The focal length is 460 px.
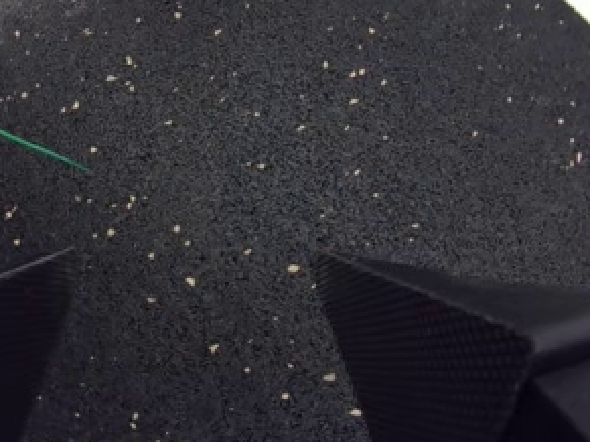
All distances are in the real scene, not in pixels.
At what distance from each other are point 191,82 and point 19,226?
15.4 centimetres

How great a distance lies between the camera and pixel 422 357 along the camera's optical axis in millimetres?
77

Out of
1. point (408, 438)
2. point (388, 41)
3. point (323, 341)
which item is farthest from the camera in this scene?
point (388, 41)

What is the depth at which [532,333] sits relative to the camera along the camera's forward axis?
52mm

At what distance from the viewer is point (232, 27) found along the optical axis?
0.989ft

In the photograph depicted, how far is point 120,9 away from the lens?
0.310m

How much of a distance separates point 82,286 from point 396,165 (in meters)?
0.205

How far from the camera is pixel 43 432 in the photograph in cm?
23.8

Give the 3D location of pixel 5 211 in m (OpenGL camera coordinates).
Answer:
(-0.197, 0.000, -0.272)

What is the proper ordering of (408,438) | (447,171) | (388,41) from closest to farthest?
(408,438) < (447,171) < (388,41)

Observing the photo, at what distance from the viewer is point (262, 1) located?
1.006 feet

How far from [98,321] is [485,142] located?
264 mm

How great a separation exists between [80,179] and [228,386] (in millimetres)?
162

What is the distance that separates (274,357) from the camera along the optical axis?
25.1cm

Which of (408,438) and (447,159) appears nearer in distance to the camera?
(408,438)

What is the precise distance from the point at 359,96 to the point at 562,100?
0.153 metres

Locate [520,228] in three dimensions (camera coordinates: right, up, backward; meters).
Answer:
(0.141, -0.010, -0.265)

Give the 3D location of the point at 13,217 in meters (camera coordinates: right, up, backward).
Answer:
(-0.189, -0.004, -0.272)

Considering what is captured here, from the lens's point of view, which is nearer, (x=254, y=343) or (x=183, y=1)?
(x=254, y=343)

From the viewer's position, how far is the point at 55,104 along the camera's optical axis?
0.955 feet

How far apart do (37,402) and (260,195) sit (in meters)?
0.193

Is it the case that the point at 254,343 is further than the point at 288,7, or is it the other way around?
the point at 288,7

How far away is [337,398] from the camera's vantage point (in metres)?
0.245
